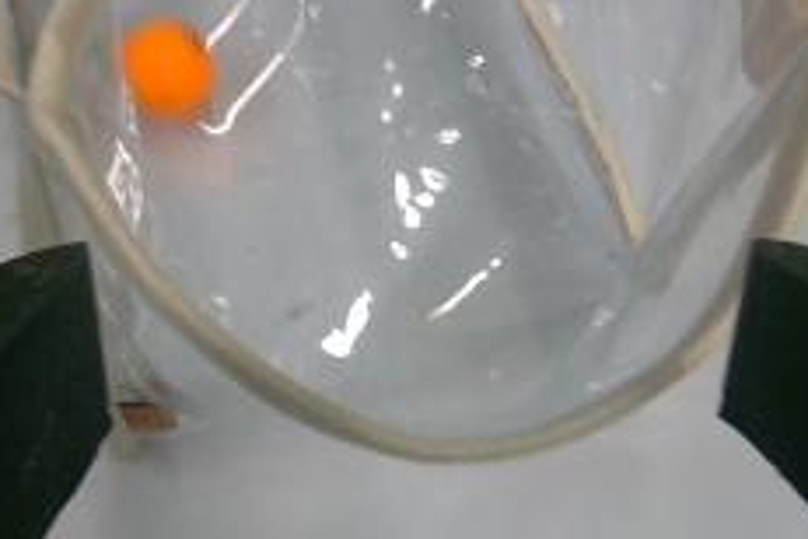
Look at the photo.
<question>How wide does the hand have to open to take the small orange ball at pixel (166,57)?
1. 18 millimeters
2. 9 millimeters
3. 39 millimeters</question>
<answer>3</answer>
<question>What depth would a depth sensor at the camera report for the small orange ball at pixel (166,57)?
1. 194 millimeters
2. 342 millimeters</question>
<answer>2</answer>
